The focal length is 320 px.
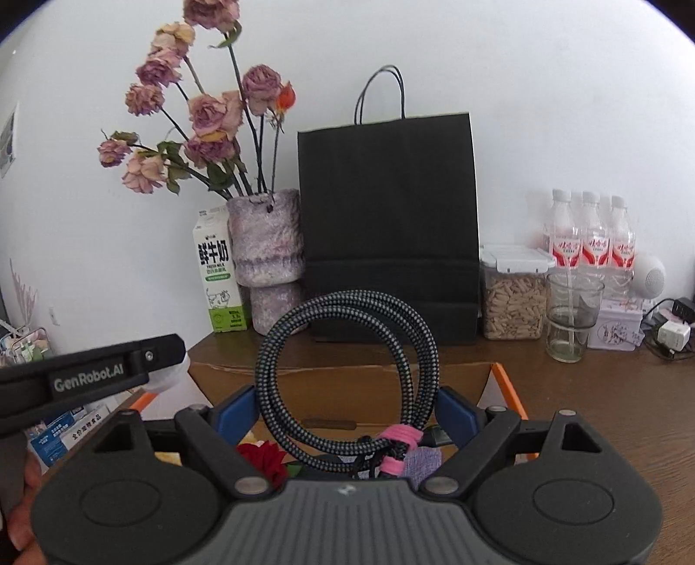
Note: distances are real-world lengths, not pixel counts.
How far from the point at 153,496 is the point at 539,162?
1.939 ft

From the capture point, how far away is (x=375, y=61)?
42.9cm

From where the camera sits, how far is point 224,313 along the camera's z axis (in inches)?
22.86

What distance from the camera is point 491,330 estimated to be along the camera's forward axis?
0.45 meters

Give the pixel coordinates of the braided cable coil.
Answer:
[347, 370]

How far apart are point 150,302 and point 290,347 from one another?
52.1cm

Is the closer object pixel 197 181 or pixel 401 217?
pixel 401 217

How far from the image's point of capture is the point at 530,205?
1.500 feet

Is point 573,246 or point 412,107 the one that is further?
point 412,107

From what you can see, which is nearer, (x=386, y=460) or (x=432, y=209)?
(x=386, y=460)

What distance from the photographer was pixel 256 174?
1.545 feet

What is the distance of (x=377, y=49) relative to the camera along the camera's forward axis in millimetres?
418

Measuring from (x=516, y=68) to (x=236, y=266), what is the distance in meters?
0.59

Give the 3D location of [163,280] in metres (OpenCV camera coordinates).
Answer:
(-0.468, -0.084, 0.725)

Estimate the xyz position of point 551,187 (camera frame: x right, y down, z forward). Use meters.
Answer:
(0.340, -0.211, 0.433)

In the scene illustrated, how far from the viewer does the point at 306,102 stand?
485 mm

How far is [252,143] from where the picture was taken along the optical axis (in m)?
0.46

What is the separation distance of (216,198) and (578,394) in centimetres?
70.8
